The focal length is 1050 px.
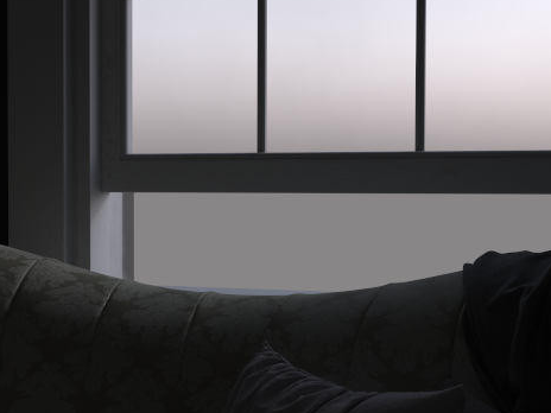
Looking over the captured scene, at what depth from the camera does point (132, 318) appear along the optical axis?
225 cm

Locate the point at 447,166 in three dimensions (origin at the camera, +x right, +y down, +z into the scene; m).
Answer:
(0.42, -0.10, 2.55)

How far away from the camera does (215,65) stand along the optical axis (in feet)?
9.26

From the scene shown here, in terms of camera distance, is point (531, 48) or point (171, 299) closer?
point (171, 299)

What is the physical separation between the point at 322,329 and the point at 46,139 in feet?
3.81

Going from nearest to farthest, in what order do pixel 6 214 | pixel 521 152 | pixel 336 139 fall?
pixel 521 152 < pixel 336 139 < pixel 6 214

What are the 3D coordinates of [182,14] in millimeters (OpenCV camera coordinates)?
(-247, -512, 2858)

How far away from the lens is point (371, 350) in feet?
6.50

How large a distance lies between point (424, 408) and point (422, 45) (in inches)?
48.8

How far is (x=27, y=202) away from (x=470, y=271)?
1388 mm

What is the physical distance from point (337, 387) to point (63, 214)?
133cm

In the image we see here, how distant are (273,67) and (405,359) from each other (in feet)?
3.52

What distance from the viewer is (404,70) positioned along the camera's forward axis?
262cm

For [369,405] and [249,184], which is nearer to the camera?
[369,405]

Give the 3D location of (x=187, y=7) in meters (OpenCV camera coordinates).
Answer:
(-0.23, -0.53, 2.85)

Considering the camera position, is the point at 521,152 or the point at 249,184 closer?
the point at 521,152

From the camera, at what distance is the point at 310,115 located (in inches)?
107

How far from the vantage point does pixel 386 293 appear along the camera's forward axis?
82.4 inches

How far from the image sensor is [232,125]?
9.19 feet

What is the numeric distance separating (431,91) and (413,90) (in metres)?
0.05

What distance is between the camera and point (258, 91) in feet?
9.06

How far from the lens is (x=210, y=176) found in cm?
280

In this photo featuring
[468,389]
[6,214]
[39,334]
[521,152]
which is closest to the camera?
[468,389]
